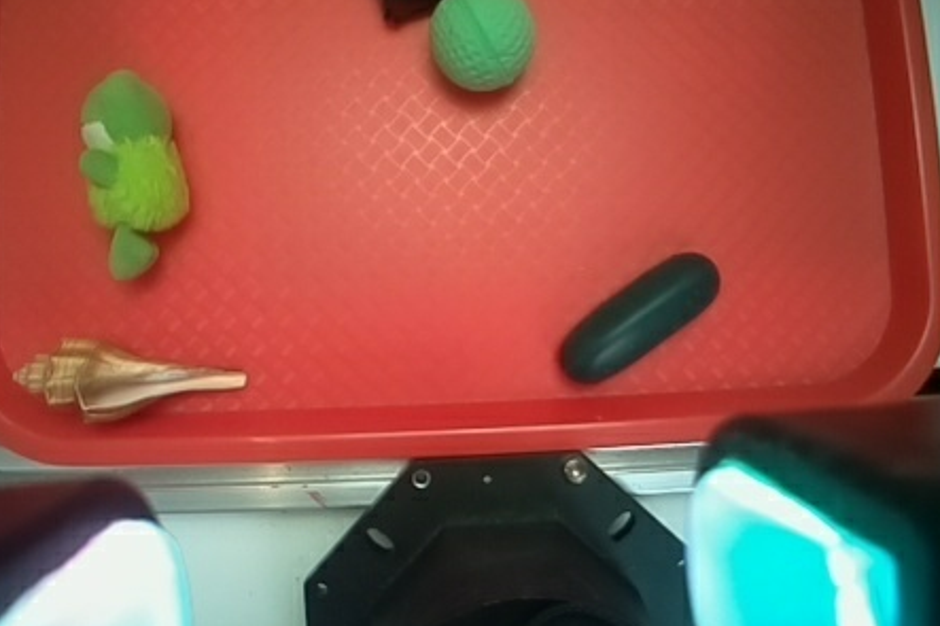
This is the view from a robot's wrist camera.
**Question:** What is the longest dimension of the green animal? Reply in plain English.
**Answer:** Roughly 0.070 meters at its longest.

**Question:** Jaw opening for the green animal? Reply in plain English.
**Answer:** I'd estimate 0.033 meters.

